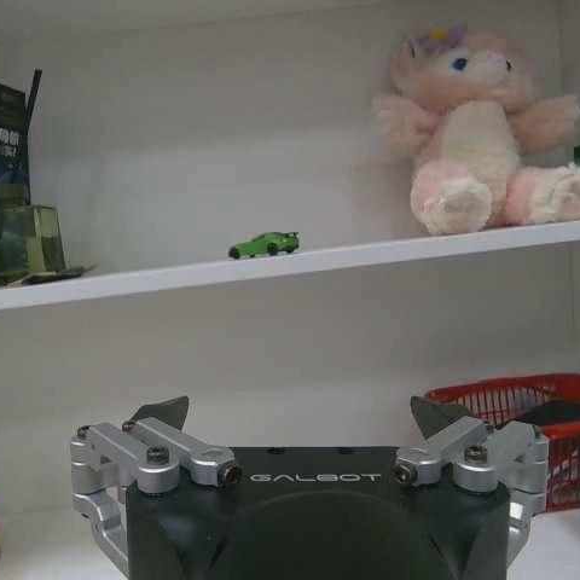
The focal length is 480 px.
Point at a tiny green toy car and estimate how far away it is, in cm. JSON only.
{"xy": [264, 245], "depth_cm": 50.6}
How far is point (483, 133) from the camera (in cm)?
55.3
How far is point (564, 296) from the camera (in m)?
0.71
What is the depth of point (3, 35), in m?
0.62
